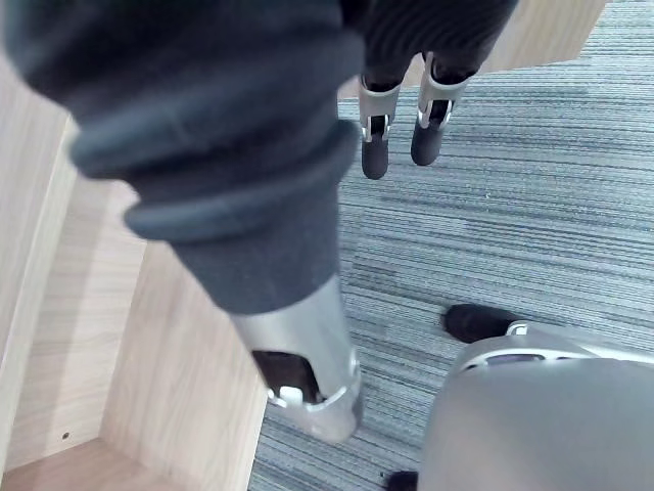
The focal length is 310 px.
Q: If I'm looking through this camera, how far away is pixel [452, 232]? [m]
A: Approximately 0.55 metres.
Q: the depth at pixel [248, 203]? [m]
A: About 0.05 metres.
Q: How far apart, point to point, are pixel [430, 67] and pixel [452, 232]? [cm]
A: Best guess: 47 centimetres.
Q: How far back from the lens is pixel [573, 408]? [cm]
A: It's roughly 16 centimetres from the lens.
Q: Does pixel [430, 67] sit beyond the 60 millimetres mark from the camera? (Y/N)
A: Y.
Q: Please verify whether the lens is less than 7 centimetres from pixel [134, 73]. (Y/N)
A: Y.
